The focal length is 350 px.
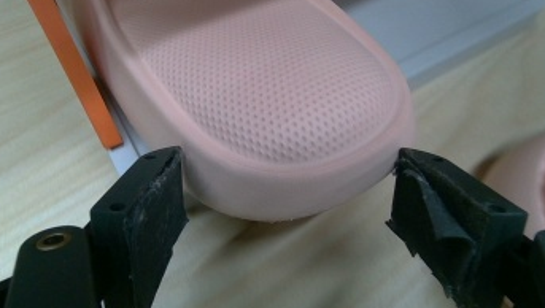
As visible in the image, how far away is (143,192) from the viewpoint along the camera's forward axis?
7.2 cm

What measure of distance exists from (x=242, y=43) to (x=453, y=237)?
9.0cm

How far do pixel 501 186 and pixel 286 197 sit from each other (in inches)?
2.97

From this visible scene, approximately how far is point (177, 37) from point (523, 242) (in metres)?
0.111

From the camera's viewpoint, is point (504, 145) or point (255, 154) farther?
point (504, 145)

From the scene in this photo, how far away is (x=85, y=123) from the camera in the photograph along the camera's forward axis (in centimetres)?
14.9

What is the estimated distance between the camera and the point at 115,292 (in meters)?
0.065

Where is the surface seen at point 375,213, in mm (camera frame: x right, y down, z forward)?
(38, 22, 130)

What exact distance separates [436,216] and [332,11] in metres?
0.088

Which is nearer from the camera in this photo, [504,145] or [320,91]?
[320,91]

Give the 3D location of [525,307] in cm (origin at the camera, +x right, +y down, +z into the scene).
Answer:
(4.6, 2.8, 6.4)

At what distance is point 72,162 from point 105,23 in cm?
6.0

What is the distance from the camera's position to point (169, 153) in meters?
0.088

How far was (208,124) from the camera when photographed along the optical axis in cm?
9.1

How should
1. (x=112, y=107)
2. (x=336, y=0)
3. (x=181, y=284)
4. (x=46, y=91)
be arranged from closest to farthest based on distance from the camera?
(x=181, y=284)
(x=112, y=107)
(x=46, y=91)
(x=336, y=0)

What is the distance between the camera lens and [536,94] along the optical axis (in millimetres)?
169

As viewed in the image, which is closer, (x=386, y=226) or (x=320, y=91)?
(x=320, y=91)

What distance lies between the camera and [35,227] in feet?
0.398

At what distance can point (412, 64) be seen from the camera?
0.532 feet

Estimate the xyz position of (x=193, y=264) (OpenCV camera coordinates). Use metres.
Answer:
(-0.027, 0.038, 0.117)

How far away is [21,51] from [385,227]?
195mm

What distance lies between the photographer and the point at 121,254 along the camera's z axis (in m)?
0.064

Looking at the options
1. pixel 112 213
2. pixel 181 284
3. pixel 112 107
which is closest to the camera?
pixel 112 213
